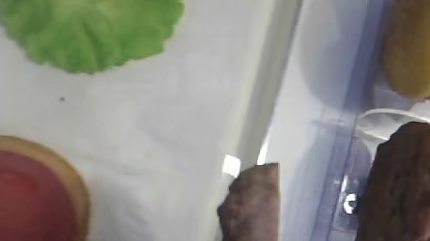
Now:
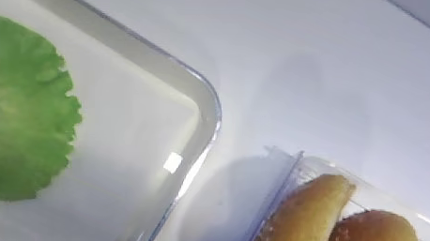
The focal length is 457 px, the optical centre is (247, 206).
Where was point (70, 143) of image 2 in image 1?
out of view
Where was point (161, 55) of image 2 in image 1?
out of view
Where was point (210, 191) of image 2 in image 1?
[319, 13]
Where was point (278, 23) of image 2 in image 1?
out of view
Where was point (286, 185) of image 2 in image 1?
out of view
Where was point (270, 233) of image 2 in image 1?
out of view
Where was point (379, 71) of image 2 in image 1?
out of view
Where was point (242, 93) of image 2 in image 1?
out of view
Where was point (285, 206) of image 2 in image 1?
out of view
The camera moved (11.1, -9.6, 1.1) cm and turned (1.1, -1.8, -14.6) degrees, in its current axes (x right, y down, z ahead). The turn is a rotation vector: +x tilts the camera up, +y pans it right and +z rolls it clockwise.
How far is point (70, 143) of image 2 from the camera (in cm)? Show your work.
Match in image 1: out of view, so can't triangulate
Depth ≈ 28.4 cm
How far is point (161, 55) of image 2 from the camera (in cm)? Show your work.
Match in image 1: out of view, so can't triangulate
Depth ≈ 28.0 cm
